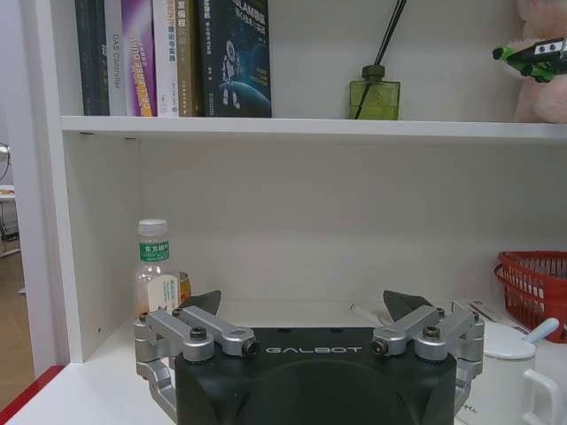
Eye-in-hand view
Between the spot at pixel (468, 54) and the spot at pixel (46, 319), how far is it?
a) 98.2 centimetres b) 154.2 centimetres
a) 98.2 centimetres
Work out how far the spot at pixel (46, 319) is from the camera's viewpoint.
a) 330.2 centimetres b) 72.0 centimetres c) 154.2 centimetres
b) 72.0 centimetres
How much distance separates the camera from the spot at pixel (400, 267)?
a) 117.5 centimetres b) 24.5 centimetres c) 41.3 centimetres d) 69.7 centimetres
d) 69.7 centimetres
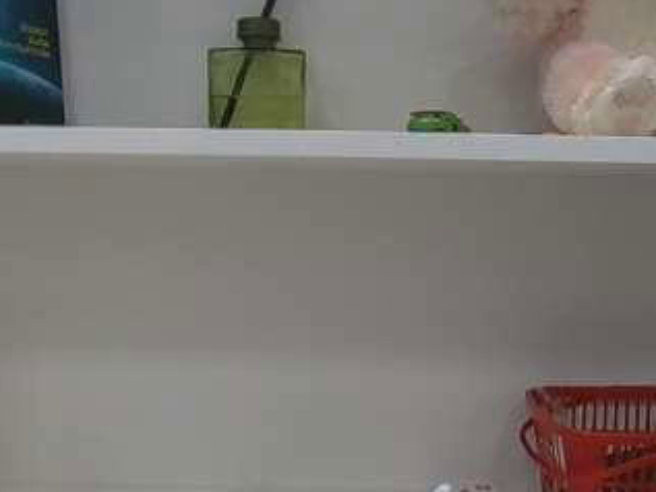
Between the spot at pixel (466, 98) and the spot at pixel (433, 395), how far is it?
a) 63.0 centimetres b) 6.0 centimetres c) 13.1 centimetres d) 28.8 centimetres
d) 28.8 centimetres
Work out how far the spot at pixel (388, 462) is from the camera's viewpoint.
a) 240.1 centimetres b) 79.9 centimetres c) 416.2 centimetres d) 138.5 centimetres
b) 79.9 centimetres
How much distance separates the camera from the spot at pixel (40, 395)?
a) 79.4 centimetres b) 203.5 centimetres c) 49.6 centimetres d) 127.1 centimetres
a) 79.4 centimetres
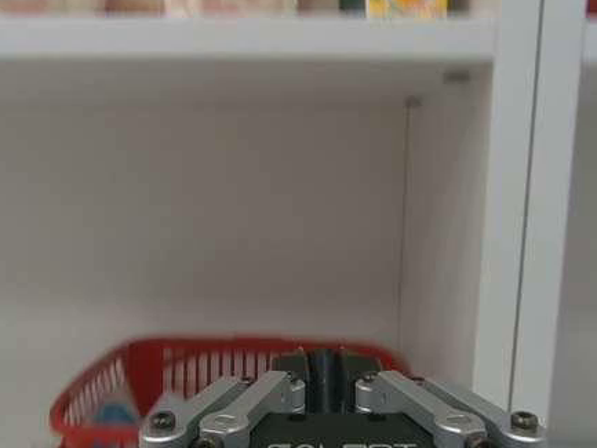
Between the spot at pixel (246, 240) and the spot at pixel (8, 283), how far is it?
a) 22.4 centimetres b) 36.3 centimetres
a) 22.4 centimetres
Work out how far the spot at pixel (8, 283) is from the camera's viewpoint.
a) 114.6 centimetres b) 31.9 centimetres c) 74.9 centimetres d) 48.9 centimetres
d) 48.9 centimetres
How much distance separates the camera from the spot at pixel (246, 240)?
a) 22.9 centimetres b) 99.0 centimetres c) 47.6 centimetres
c) 47.6 centimetres
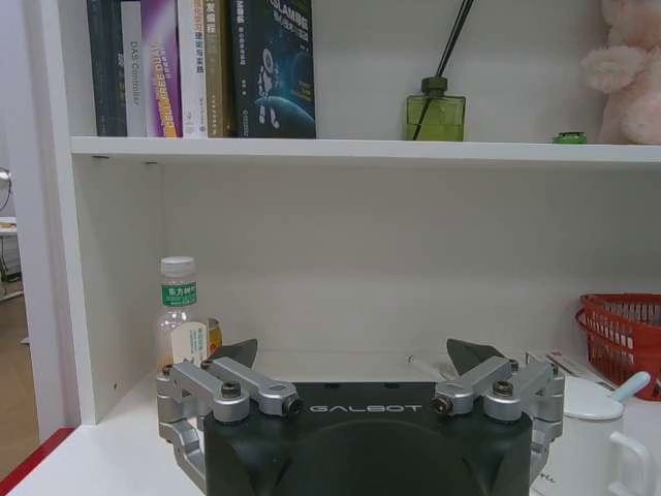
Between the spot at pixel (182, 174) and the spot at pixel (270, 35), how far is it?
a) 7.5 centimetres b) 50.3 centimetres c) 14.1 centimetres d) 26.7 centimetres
d) 26.7 centimetres
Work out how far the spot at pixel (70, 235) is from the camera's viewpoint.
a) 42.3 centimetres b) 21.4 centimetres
a) 42.3 centimetres
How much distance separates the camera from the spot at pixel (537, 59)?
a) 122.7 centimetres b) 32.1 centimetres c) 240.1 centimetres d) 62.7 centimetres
d) 62.7 centimetres
